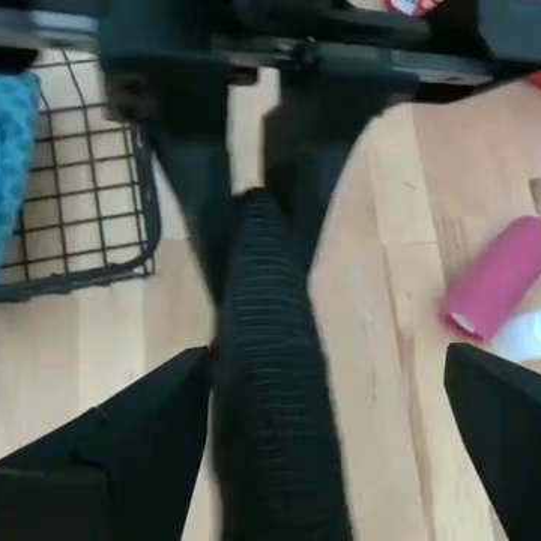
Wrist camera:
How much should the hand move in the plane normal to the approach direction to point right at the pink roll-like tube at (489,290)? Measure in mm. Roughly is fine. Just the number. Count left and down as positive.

-137, 75

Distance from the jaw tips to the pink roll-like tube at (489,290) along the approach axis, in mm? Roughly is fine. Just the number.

231

